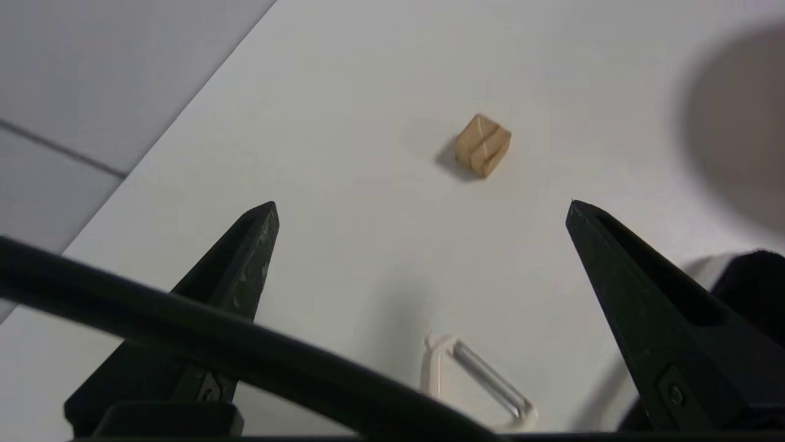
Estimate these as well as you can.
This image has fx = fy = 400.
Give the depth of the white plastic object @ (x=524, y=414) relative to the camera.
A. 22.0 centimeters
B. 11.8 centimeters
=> A
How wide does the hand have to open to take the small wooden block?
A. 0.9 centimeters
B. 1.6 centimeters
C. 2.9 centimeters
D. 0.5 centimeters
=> C
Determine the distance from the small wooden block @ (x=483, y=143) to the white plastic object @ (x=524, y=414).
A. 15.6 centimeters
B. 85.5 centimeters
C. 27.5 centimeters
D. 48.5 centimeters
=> A
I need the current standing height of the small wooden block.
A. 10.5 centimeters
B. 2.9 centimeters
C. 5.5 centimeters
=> B
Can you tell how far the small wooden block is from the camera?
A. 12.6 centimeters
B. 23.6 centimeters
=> B
